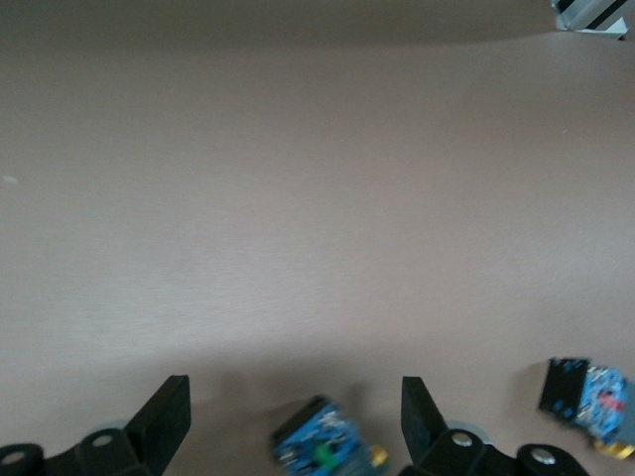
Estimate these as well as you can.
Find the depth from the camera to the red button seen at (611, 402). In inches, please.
8.1
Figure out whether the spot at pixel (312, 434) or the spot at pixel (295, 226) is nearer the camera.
spot at pixel (312, 434)
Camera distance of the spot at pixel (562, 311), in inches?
9.4
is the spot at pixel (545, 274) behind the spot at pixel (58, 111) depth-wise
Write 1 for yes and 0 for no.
1
